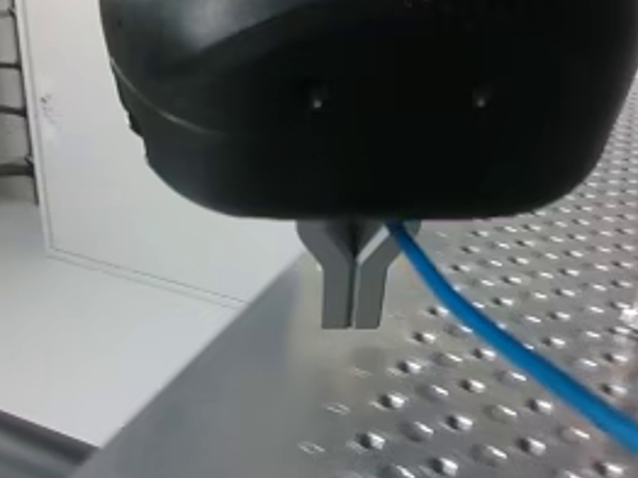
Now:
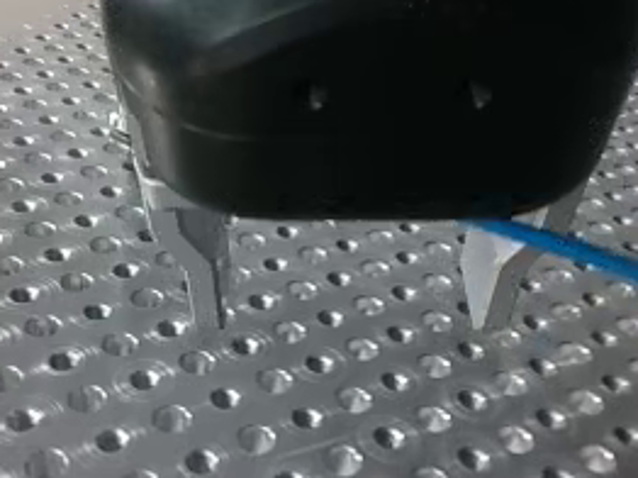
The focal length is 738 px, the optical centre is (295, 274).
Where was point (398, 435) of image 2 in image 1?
out of view
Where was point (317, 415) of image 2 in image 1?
out of view
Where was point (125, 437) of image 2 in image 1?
out of view
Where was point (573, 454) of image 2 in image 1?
out of view
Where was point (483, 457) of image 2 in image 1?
out of view
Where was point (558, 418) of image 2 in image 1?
out of view
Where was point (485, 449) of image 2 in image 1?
out of view
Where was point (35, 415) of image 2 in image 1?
out of view
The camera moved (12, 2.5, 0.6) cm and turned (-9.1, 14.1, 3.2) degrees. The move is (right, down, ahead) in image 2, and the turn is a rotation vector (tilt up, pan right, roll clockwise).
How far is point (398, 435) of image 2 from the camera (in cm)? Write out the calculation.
Same point in image 1: out of view, so can't triangulate
Depth ~ 17.6 cm
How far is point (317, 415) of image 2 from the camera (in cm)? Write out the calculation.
Same point in image 1: out of view, so can't triangulate
Depth ~ 17.7 cm
